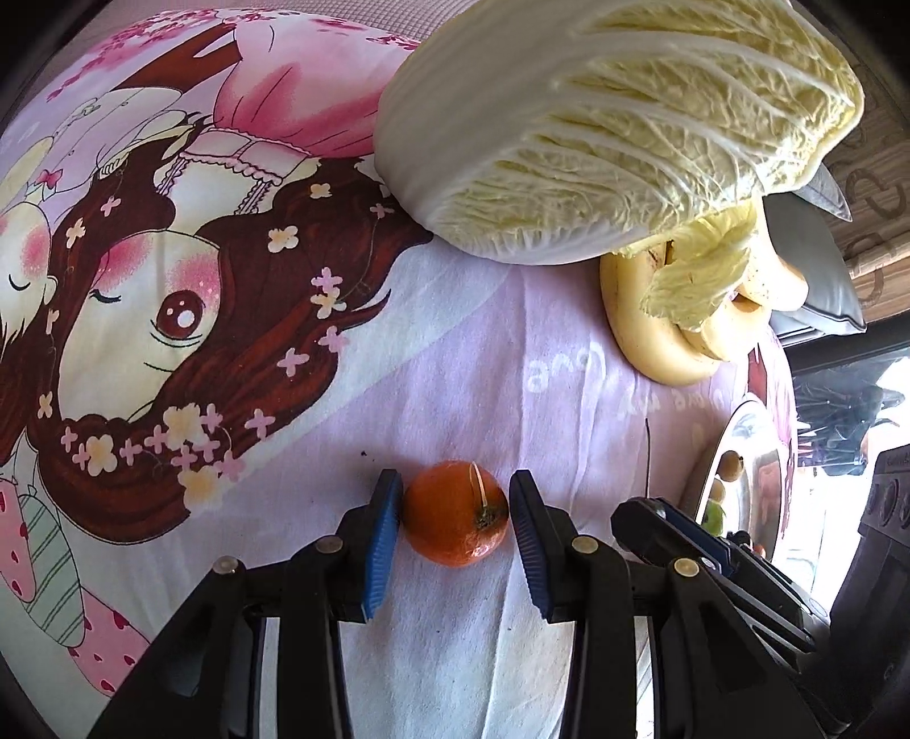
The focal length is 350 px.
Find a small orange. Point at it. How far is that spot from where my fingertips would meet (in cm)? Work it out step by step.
Where the fingertips would meet: at (452, 481), depth ≈ 13.1 cm
Small orange: at (455, 514), depth ≈ 10.4 cm
Ahead = object depth - fingertip depth = 10.4 - 13.1 = -2.7 cm
Right of the fingertips ≈ 0.1 cm
Down from the fingertips ≈ 0.4 cm
Total distance = √(ahead² + right² + down²) = √((-2.7)² + 0.1² + 0.4²) = 2.7 cm
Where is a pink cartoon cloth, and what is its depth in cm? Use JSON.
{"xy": [455, 340], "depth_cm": 14.1}
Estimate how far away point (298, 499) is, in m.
0.11
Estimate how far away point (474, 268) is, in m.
0.15
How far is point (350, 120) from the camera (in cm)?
14.1
